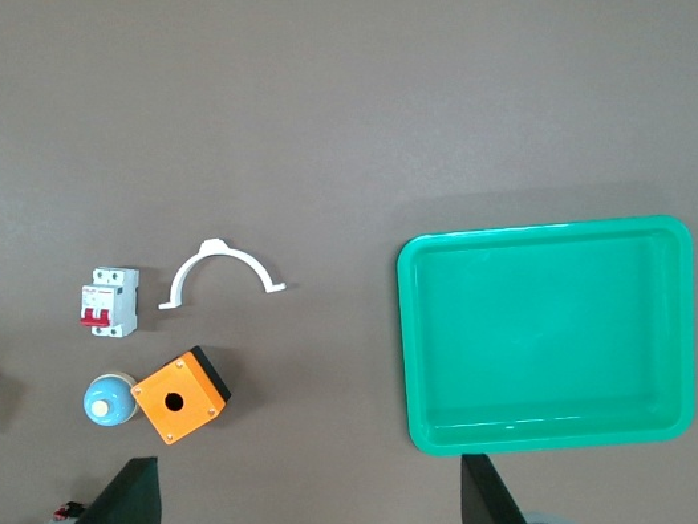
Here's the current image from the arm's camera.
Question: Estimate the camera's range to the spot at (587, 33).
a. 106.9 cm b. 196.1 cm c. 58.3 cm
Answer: c. 58.3 cm

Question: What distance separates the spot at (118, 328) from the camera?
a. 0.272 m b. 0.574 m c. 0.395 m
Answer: b. 0.574 m

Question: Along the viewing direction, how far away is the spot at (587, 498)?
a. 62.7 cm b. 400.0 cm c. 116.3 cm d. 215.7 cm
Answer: a. 62.7 cm

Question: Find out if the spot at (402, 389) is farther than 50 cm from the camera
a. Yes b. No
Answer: a. Yes

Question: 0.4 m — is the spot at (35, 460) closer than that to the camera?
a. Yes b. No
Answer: b. No

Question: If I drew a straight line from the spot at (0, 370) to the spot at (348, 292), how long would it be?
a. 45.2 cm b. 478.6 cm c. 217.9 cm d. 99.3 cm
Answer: a. 45.2 cm

